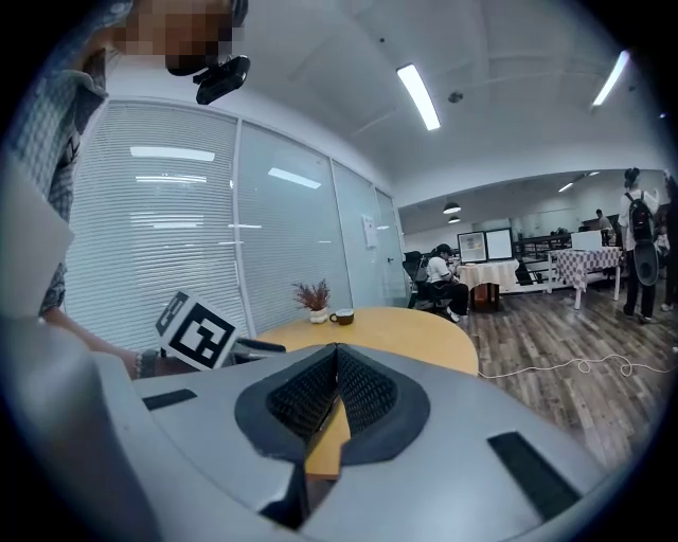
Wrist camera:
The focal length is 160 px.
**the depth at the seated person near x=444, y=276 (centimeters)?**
187.1 cm, roughly.

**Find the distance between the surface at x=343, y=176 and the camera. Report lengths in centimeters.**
Estimated at 188.5 cm.

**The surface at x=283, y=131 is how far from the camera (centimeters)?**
I'd say 118.6 cm.

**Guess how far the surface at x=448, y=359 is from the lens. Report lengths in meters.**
Somewhere near 0.380 m.

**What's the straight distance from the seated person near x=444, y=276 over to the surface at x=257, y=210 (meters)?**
About 2.189 m, straight-line.

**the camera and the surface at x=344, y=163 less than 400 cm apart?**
yep

